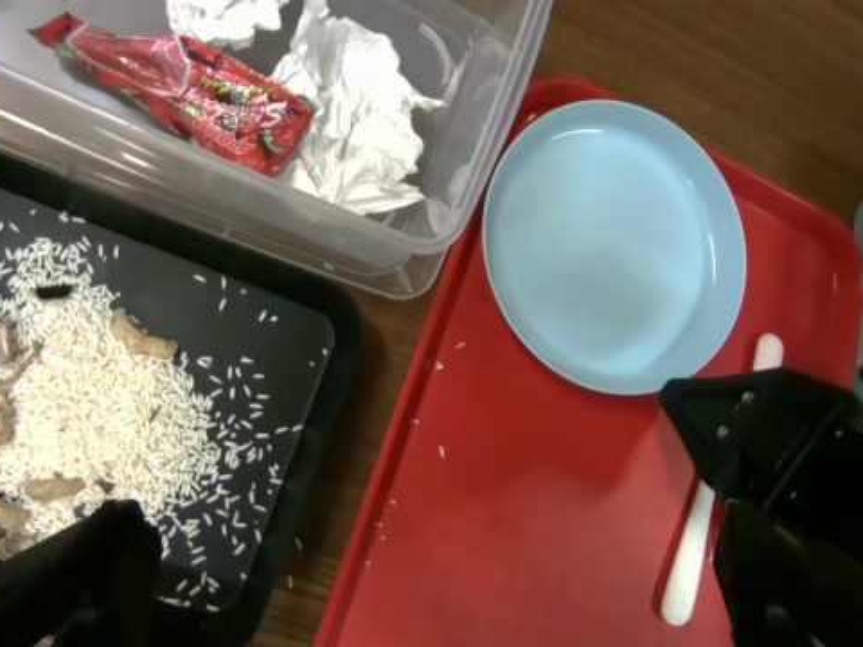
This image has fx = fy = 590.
* **the black tray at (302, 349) left-right relation to gripper:** Left
* **the red wrapper forward offset from fingertips along the gripper's pointing direction:** 25.0 cm
* **planar TCP move to the red wrapper:** Left 11.6 cm, then up 4.4 cm
* **gripper tip distance to the light blue plate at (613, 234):** 32.0 cm
